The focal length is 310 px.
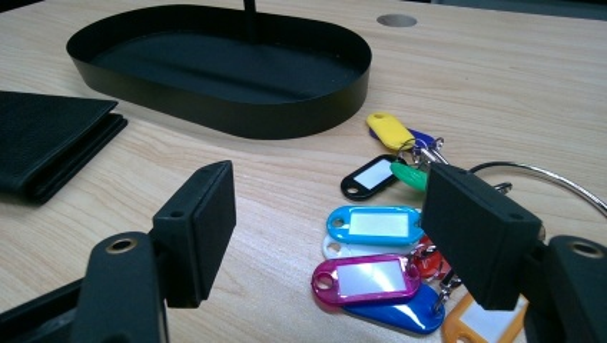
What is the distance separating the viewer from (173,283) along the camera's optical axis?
69 millimetres

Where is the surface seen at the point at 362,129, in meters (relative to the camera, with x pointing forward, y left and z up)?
(0.229, -0.044, 0.031)

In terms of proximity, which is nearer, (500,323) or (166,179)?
(500,323)

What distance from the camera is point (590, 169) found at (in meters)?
0.193

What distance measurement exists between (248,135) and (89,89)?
0.578 feet

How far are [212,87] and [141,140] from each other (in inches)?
3.25

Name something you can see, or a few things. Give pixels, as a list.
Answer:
- wire ring (544, 177)

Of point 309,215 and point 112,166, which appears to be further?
point 112,166

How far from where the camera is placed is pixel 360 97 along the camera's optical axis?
23.8cm

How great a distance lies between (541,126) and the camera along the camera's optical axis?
0.226 m

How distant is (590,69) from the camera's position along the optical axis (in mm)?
288

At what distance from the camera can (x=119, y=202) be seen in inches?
7.24

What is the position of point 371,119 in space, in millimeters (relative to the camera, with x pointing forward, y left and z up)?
(227, -50, 38)

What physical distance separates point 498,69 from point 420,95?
0.097 metres

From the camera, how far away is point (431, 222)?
9.2 cm

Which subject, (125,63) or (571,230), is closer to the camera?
(571,230)

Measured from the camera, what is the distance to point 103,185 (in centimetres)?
19.5

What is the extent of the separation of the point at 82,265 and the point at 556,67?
401mm
